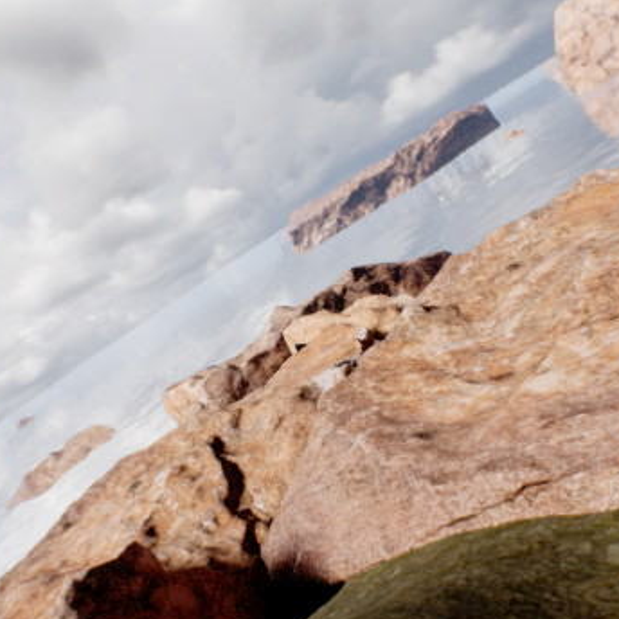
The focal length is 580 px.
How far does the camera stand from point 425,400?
3613 centimetres

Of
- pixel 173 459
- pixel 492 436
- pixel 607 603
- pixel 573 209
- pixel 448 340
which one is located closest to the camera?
pixel 607 603

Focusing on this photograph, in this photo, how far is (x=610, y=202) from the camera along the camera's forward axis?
47616 mm

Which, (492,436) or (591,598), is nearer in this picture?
(591,598)

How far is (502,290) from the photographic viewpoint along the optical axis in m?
46.6

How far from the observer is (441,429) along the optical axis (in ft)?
104

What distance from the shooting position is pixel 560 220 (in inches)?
1948

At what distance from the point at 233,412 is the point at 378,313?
990 inches

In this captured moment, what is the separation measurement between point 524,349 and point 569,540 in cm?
1873

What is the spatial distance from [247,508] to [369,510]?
14.3m

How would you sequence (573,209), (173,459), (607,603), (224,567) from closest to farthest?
(607,603), (224,567), (573,209), (173,459)

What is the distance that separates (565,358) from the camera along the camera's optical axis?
1167 inches

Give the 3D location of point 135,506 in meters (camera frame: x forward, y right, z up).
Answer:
(50.52, -15.73, -17.99)

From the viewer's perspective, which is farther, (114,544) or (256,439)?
(256,439)

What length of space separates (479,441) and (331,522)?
402 inches

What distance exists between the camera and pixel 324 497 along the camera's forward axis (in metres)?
34.7

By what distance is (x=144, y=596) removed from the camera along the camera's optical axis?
25.1 metres

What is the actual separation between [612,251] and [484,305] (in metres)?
12.5

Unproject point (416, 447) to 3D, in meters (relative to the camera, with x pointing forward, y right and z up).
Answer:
(30.75, 5.71, -7.55)

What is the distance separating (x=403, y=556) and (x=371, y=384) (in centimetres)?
1808

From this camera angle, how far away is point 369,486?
31.5 m

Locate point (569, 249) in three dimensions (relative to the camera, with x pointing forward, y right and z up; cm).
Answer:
(4486, 1974, 435)

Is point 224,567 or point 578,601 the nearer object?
point 578,601
